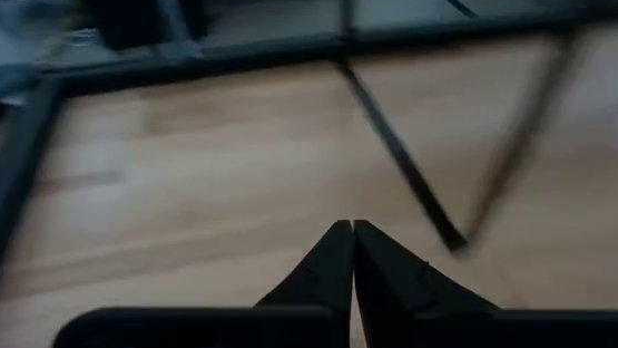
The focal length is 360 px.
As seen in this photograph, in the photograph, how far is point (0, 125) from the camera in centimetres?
28.3

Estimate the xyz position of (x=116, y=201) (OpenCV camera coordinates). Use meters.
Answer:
(-0.119, 0.017, 0.227)

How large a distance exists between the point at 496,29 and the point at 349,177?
0.248m

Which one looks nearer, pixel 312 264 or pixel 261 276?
pixel 312 264

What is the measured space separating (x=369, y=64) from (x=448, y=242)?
19.1 centimetres

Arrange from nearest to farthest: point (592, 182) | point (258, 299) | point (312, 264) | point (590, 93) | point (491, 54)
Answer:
point (312, 264), point (258, 299), point (592, 182), point (590, 93), point (491, 54)

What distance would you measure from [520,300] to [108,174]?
25.6 cm

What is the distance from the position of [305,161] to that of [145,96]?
160mm

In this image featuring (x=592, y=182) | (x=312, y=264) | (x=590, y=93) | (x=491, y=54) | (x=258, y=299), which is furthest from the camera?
(x=491, y=54)

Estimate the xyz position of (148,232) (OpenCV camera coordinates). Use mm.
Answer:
(-92, 34, 210)

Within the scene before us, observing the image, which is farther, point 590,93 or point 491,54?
point 491,54

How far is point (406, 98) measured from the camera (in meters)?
0.290

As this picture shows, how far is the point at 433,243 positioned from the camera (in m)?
0.197

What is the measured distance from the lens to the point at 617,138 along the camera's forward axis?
248mm

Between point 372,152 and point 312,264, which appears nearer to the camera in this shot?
point 312,264

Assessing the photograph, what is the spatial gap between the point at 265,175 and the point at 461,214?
0.124 metres

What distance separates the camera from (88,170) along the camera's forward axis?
0.247 metres

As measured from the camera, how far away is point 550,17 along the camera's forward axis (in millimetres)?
361

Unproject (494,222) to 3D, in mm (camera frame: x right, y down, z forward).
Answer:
(108, 28, 205)

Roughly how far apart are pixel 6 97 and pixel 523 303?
375 mm

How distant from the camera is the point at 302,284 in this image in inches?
2.60

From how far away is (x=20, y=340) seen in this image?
0.171m

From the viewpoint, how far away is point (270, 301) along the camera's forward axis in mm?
61
